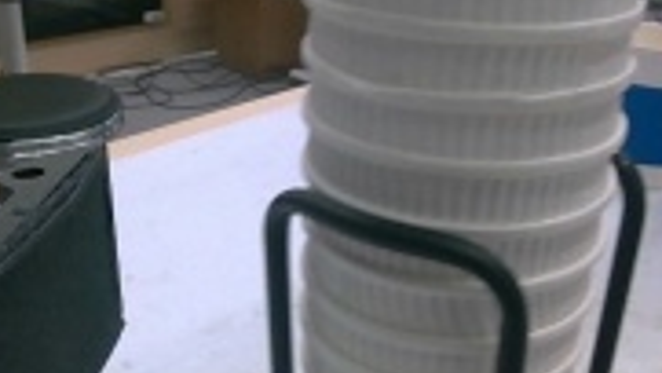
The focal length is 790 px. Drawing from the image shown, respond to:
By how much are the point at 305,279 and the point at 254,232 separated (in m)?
0.234

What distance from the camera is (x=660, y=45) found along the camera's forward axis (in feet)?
1.690

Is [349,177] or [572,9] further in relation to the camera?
[349,177]

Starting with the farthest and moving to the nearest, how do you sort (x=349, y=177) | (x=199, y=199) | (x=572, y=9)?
(x=199, y=199) > (x=349, y=177) > (x=572, y=9)

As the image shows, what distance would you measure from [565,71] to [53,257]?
112 millimetres

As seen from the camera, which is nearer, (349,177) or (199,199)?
(349,177)

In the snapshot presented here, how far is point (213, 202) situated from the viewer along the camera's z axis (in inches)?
18.48

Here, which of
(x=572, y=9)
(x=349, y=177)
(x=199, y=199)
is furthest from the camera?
(x=199, y=199)

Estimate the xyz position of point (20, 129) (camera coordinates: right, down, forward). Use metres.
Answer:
(-0.458, -0.084, 1.160)

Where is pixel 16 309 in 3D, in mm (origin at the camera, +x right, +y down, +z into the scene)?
(-29, 11, 73)

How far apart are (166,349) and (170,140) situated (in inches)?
9.90

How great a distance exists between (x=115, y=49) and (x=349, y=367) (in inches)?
109.45

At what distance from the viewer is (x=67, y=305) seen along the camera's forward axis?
0.279 ft

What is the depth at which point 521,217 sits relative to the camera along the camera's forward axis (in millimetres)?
169

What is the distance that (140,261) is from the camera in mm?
403

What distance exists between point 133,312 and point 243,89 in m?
2.367

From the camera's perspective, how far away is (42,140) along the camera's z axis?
1.170 metres

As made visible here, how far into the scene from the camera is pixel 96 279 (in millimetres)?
93

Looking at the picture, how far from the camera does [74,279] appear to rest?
8.8cm

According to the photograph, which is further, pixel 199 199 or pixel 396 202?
pixel 199 199

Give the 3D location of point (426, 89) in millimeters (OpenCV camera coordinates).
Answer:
(19, -19, 159)

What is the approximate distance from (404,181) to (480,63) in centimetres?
3.0

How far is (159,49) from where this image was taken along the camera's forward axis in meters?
2.952
